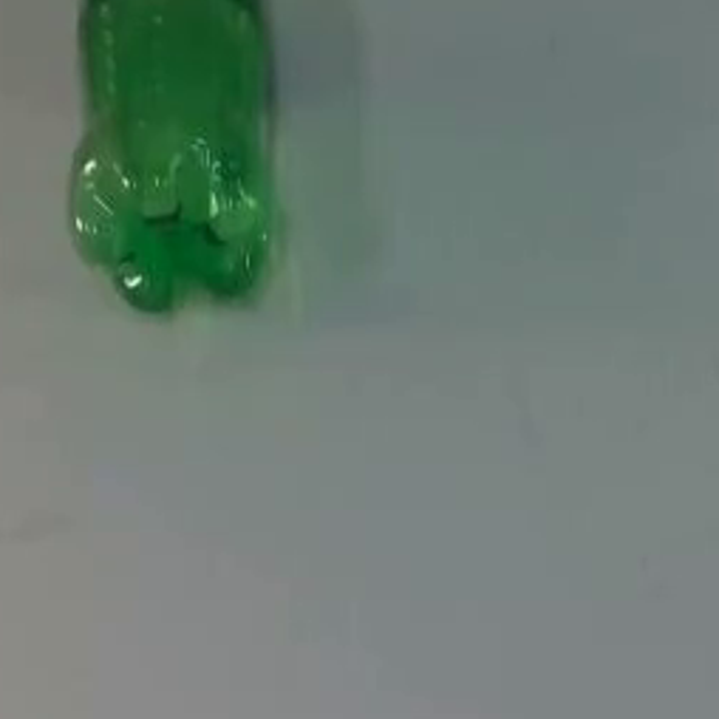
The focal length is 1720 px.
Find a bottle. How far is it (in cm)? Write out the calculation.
Pixel: (171, 191)
Endpoints: (80, 50), (267, 50)
Size in pixels = 267 − 80 = 187 px
Physical size ≈ 6.0 cm
Distance = focal length × physical size ÷ size in pixels = 1720 × 6.0 ÷ 187 = 55.2 cm
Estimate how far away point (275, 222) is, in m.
0.572
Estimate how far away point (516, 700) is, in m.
0.453
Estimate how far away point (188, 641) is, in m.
0.469
